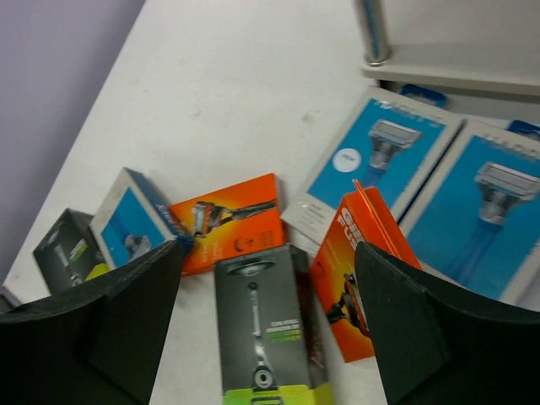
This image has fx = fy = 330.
Operator: Going by the picture, should the light blue pack at (394,137) be shifted left or right to make it more off-centre? Return JSON.
Robot: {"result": "right"}
Operator: Poking the orange pack at (363,218) so it moves away from the image's vertical centre line: right or left side? Return JSON.
Robot: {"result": "left"}
Operator: If the hand sits mid-frame, which side of it, left or right, has less room to spare because of the light blue pack at (394,137)? Return JSON.
Robot: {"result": "right"}
Operator: Which gripper side, left or right, should face away from the orange pack at (363,218) for a sideways push, as the camera sees it? Return JSON.
Robot: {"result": "left"}
Operator: If the light blue pack at (394,137) and the orange pack at (363,218) were slid sideways until both sat on one line of sight from the camera, which would be hidden behind the other, the light blue pack at (394,137) or the orange pack at (363,218)? Return JSON.
Robot: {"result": "the light blue pack"}
